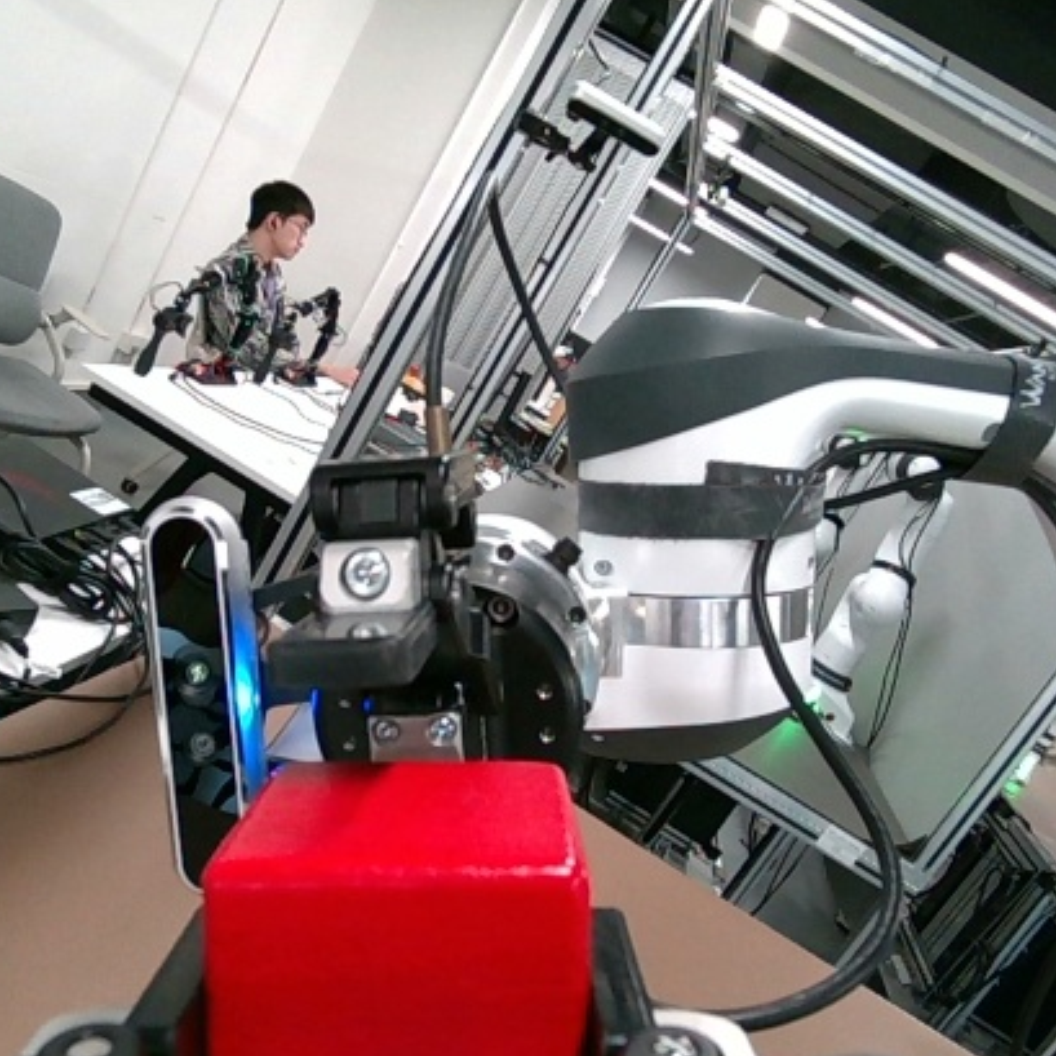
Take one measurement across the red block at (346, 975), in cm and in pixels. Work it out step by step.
True size: about 5.0 cm
Edges: (207, 975), (589, 975)
Size in pixels = 589 - 207 = 382 px
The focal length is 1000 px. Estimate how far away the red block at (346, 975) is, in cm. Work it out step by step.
Distance from the camera = focal length * true size / size in pixels = 1000 * 5.0 / 382 = 13.1 cm
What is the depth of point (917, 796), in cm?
217.1
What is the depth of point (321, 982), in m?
0.129
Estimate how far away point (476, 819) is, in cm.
14.8
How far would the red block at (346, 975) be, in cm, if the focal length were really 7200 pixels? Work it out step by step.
Distance from the camera = focal length * true size / size in pixels = 7200 * 5.0 / 382 = 94.2 cm
